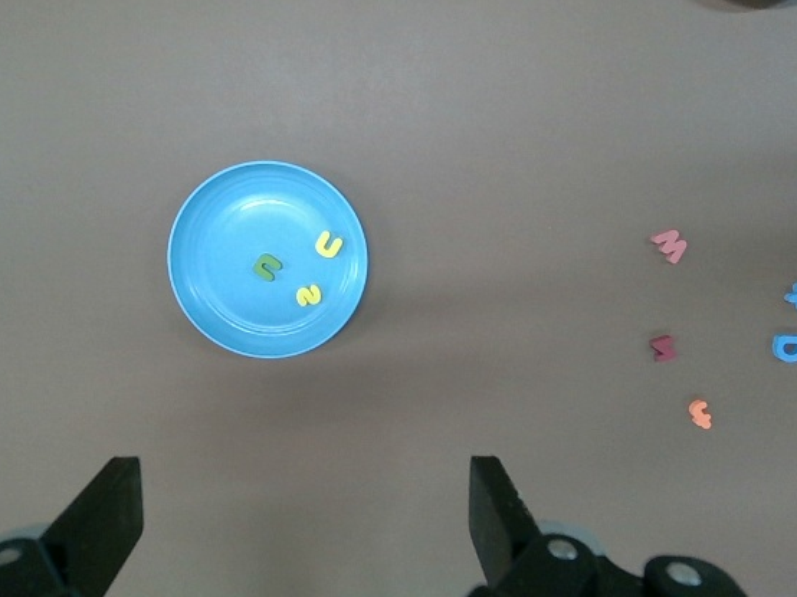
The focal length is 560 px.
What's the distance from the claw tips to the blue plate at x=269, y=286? 41.5 centimetres.
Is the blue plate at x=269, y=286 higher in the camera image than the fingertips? Yes.
